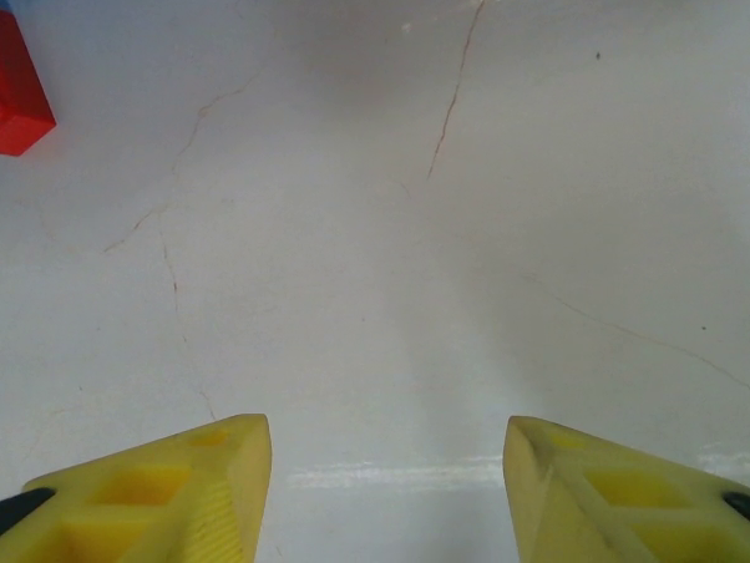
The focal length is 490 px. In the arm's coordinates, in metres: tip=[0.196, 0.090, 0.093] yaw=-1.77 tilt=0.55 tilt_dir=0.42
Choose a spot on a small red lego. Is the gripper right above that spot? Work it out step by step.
Small red lego: at (19, 117)
Where the gripper would land: (466, 354)
Gap right in the picture ≈ -0.199 m
Gap up in the picture ≈ 0.096 m
Picture right, in the arm's axes = (cos(yaw), sin(yaw)) = (cos(-1.77), sin(-1.77)) = (-0.198, -0.980)
Picture up, in the arm's axes = (-sin(yaw), cos(yaw)) = (0.980, -0.198)
Move = gap right · picture right + gap up · picture up = -0.199 · (-0.198, -0.980) + 0.096 · (0.980, -0.198) = (0.133, 0.176) m
Goal = tip + move = (0.196, 0.090) + (0.133, 0.176) = (0.329, 0.266) m
Length of the move = √(0.133² + 0.176²) = 0.221 m
Lined up (within 0.02 m)? 0.221 ≥ 0.02, so no
